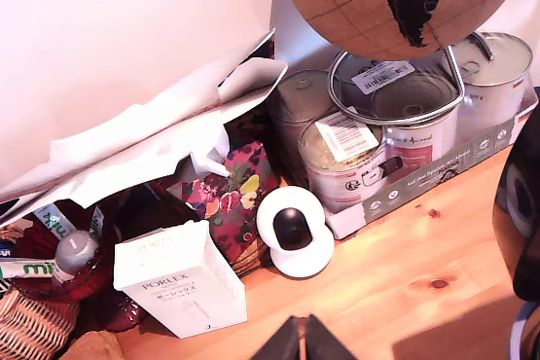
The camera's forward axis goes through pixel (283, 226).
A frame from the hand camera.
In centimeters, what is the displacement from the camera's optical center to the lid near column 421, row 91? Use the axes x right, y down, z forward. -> 16.1, -15.6, 51.4
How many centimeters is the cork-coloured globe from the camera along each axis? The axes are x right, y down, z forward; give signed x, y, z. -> 8.4, -16.0, 35.6
